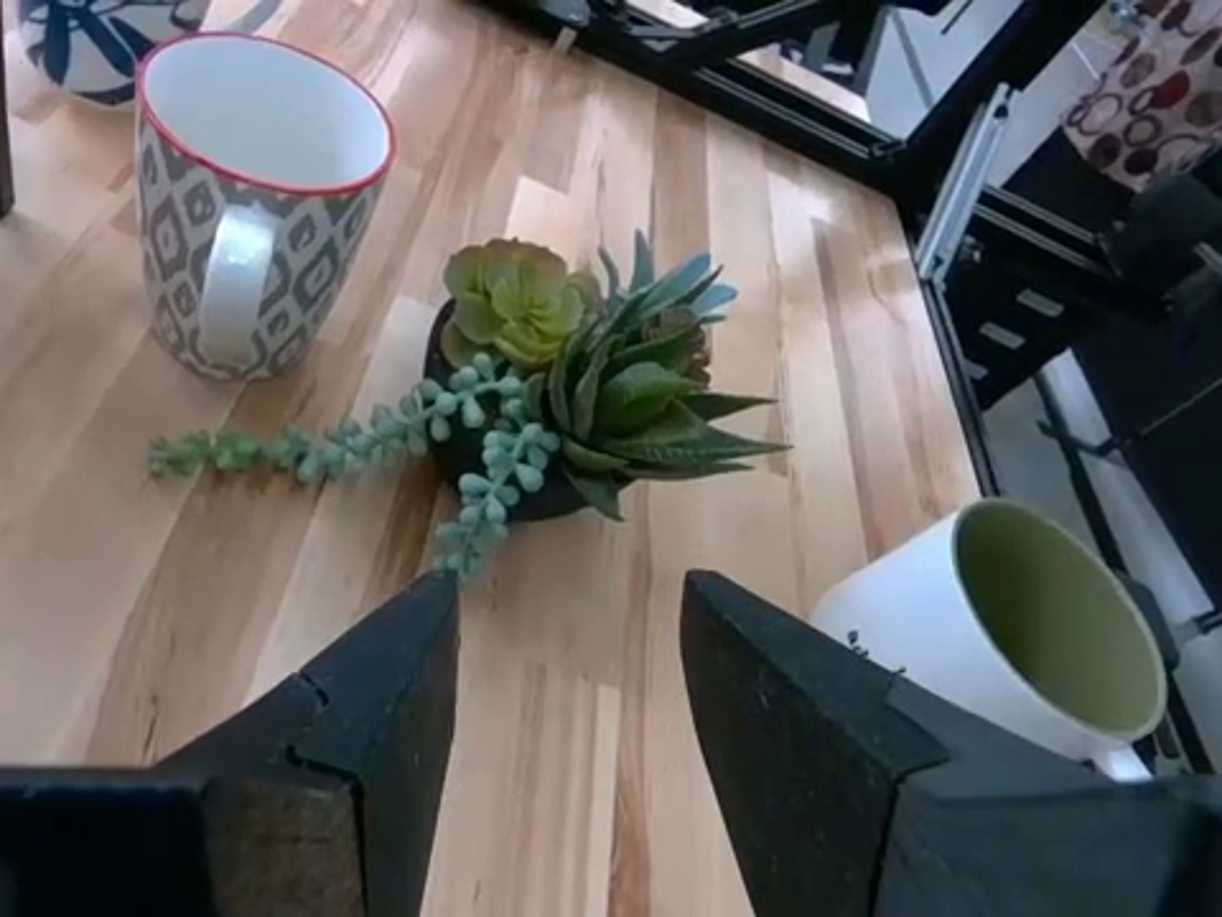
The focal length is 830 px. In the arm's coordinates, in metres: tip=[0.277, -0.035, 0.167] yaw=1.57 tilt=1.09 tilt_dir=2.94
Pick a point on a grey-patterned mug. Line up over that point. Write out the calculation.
Grey-patterned mug: at (253, 199)
Where the gripper would land: (323, 905)
Gap right in the picture ≈ -0.067 m
Gap up in the picture ≈ 0.166 m
Picture right, in the arm's axes = (cos(yaw), sin(yaw)) = (cos(1.57), sin(1.57)) = (0.001, 1.000)
Picture up, in the arm's axes = (-sin(yaw), cos(yaw)) = (-1.000, 0.001)
Move = gap right · picture right + gap up · picture up = -0.067 · (0.001, 1.000) + 0.166 · (-1.000, 0.001) = (-0.166, -0.067) m
Goal = tip + move = (0.277, -0.035) + (-0.166, -0.067) = (0.111, -0.102) m
Length of the move = √((-0.166)² + (-0.067)²) = 0.179 m
Lined up to begin with (within 0.02 m)? 0.179 ≥ 0.02, so no
